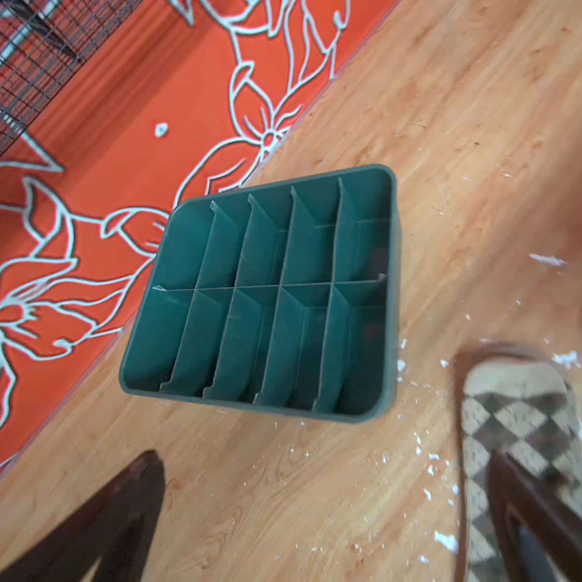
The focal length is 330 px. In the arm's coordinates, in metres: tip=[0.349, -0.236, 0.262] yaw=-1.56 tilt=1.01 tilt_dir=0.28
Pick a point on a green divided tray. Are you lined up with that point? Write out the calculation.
Green divided tray: pixel (395, 252)
Spot straight below the gripper: (424, 466)
Error right in the picture ≈ 0.010 m, ignoring height (the point only appears left of the landing spot because of the viewpoint)
Error up in the picture ≈ 0.161 m
Picture right, in the arm's axes = (cos(yaw), sin(yaw)) = (cos(-1.56), sin(-1.56)) = (0.011, -1.000)
Picture up, in the arm's axes = (-sin(yaw), cos(yaw)) = (1.000, 0.011)
Move = error right · picture right + error up · picture up = 0.010 · (0.011, -1.000) + 0.161 · (1.000, 0.011) = (0.161, -0.008) m
Target = tip + move = (0.349, -0.236) + (0.161, -0.008) = (0.510, -0.244) m
Length of the move = √(0.161² + (-0.008)²) = 0.161 m
Lined up (within 0.02 m)? 0.161 ≥ 0.02, so no
